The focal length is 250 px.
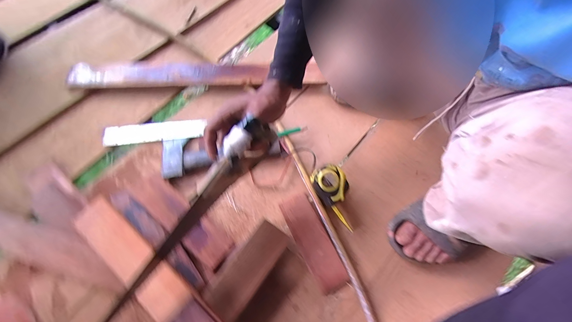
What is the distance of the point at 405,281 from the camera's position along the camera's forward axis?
492 mm

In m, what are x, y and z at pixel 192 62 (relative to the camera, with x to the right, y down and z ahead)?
(-0.249, -0.260, 0.664)

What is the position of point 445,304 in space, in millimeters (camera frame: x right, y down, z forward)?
(303, 272, 477)

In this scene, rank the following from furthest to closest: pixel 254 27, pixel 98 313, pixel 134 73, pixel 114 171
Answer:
pixel 254 27 → pixel 134 73 → pixel 114 171 → pixel 98 313

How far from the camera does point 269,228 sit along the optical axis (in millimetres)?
469

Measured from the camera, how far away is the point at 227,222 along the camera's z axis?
528mm

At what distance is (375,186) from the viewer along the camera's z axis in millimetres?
566

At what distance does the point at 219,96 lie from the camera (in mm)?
621

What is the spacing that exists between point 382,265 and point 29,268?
68.2 cm

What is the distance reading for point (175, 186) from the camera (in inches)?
21.45

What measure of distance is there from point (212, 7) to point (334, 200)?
678 mm

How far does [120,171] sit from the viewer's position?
0.564 meters

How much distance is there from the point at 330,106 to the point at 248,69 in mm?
230

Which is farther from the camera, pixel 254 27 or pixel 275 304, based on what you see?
pixel 254 27

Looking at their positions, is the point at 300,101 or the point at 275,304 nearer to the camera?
the point at 275,304

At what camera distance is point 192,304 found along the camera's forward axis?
0.399 m

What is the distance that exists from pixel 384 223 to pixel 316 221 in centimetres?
14.2

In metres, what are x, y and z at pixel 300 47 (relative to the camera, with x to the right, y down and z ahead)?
(0.022, -0.174, 0.385)

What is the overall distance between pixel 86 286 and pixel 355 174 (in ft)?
1.927

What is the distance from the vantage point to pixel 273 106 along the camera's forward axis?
1.213 ft

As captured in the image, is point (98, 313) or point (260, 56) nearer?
point (98, 313)

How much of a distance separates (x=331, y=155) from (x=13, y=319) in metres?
0.685

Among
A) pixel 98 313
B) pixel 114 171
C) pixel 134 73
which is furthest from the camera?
pixel 134 73
